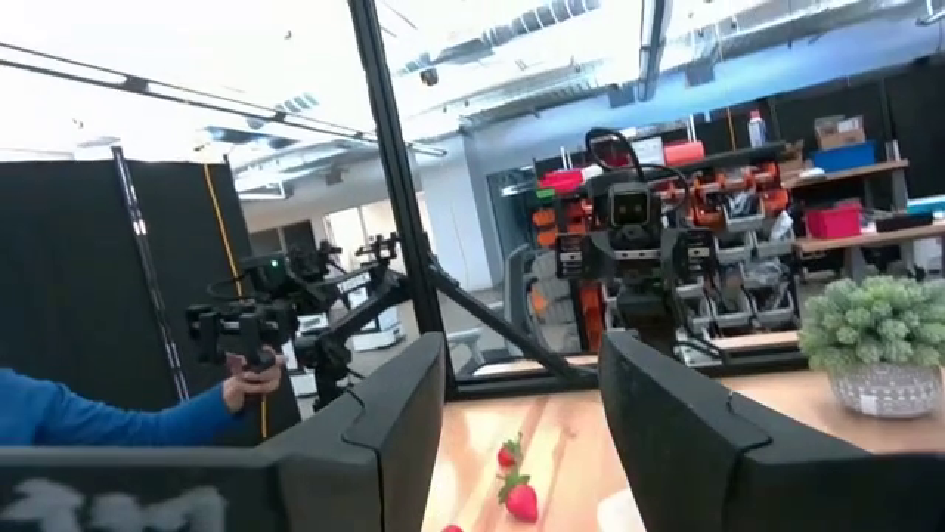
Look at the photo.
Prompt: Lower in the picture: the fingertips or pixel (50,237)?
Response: The fingertips are lower in the picture.

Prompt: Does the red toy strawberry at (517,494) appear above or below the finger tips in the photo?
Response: In the photo, the red toy strawberry at (517,494) is below the finger tips.

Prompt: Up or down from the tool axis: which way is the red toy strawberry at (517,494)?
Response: Shift down.

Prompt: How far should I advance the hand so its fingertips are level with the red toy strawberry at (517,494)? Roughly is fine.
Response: 26 cm ahead.

